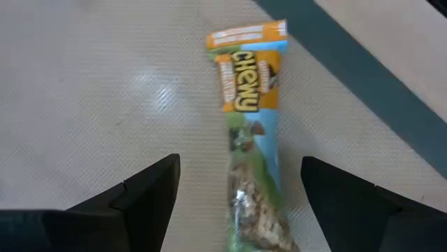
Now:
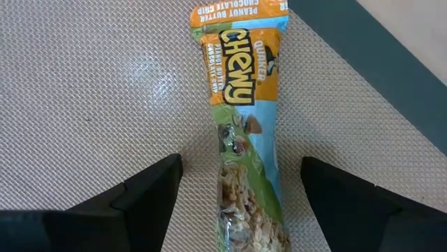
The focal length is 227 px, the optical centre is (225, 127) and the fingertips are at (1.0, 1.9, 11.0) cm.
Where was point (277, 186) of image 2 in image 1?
[277, 179]
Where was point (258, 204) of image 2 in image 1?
[262, 194]
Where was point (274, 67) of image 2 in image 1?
[275, 82]
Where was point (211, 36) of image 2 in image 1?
[224, 56]
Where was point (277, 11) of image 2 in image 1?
[277, 36]
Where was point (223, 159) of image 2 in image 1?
[232, 157]
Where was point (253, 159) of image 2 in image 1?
[258, 157]
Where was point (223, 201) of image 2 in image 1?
[233, 192]
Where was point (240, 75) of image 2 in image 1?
[248, 88]
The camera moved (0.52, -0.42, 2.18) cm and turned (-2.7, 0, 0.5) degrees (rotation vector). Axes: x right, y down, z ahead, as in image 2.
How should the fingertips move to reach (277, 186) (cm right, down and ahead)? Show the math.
In image 1: (277, 179)
Lens distortion: small
Corrected for the turn = (277, 179) rotated by (2.7, 0, -0.5) degrees = (277, 167)
Disparity in y = 167 − 186 = -19 px
Pixels from centre = 167 − 127 = 40 px
Depth = (focal length × move down − pixels from centre × move ahead) ÷ disparity = (227 × (-0.42) − 40 × 2.18) ÷ (-19) = (-95.34 − 87.2) ÷ (-19) = -182.54 ÷ (-19) = 9.6 cm
Right of the camera = (x − centre x) × depth ÷ focal length = (277 − 225) × 9.6 ÷ 227 = 2.2 cm
Down from the camera = (y − centre y) × depth ÷ focal length = (186 − 127) × 9.6 ÷ 227 = 2.5 cm
From the fingertips = (right, down, depth) − fingertips = (2.2, 2.5, 9.6) − (1.0, 1.9, 11.0) = (1.2, 0.6, -1.4) cm
Between the fingers? yes
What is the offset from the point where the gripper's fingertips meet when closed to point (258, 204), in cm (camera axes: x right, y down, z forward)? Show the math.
In image 1: (262, 194)
Lens distortion: small
Corrected for the turn = (262, 194) rotated by (2.7, 0, -0.5) degrees = (262, 182)
Disparity in y = 182 − 204 = -22 px
Pixels from centre = 182 − 127 = 55 px
Depth = (focal length × move down − pixels from centre × move ahead) ÷ disparity = (227 × (-0.42) − 55 × 2.18) ÷ (-22) = (-95.34 − 119.9) ÷ (-22) = -215.24 ÷ (-22) = 9.8 cm
Right of the camera = (x − centre x) × depth ÷ focal length = (258 − 225) × 9.8 ÷ 227 = 1.4 cm
Down from the camera = (y − centre y) × depth ÷ focal length = (204 − 127) × 9.8 ÷ 227 = 3.3 cm
From the fingertips = (right, down, depth) − fingertips = (1.4, 3.3, 9.8) − (1.0, 1.9, 11.0) = (0.4, 1.4, -1.2) cm
Between the fingers? yes
